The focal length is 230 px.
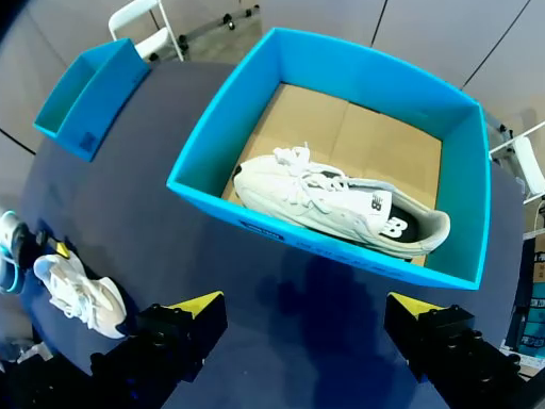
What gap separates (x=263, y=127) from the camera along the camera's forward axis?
38.7cm

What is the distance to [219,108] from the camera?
26.0cm

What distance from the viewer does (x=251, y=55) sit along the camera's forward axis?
271 mm

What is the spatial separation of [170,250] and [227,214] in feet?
0.573

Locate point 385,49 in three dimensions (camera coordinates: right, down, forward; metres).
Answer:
(0.765, -1.155, 1.193)

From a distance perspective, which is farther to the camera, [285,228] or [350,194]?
[350,194]

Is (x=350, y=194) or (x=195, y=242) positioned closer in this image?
(x=350, y=194)

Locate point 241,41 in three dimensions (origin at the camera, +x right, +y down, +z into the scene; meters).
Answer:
(-0.339, -1.445, 1.599)

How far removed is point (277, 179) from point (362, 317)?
0.242 metres

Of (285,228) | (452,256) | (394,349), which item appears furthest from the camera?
(394,349)

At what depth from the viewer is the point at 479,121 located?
0.220 metres

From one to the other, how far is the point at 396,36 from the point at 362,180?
1.563 metres

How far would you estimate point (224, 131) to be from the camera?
0.297 metres

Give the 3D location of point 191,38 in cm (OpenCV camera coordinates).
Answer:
(-89.9, -166.4, 171.2)

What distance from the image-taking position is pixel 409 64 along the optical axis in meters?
0.248

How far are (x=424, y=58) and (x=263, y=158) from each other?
1670mm

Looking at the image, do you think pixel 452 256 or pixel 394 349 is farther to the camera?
pixel 394 349

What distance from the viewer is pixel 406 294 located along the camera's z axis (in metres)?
0.291

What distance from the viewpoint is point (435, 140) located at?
1.152ft

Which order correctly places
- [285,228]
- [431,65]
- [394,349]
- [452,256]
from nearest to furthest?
[285,228]
[452,256]
[394,349]
[431,65]

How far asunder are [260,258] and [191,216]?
0.449 feet

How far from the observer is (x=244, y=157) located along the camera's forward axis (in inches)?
14.82
